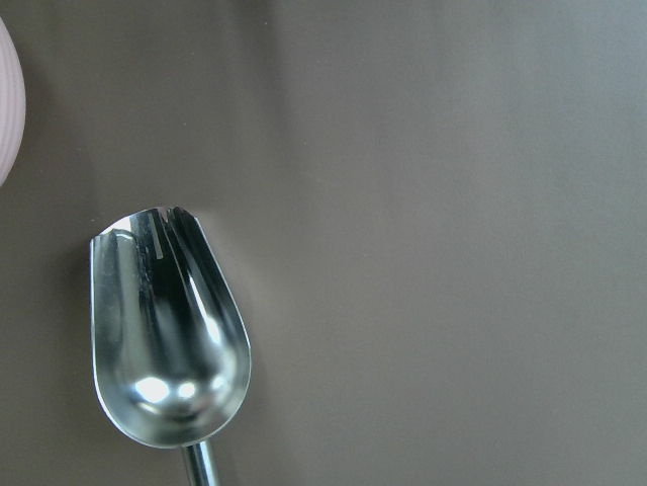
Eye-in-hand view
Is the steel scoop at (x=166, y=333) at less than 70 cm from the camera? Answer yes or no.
yes
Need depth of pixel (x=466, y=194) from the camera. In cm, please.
~31.8 cm
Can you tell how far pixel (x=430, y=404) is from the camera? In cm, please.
~33.5 cm
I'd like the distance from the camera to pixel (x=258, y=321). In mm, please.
~324 mm
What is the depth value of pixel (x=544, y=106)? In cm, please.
~31.3 cm
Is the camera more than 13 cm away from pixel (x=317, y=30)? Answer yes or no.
yes
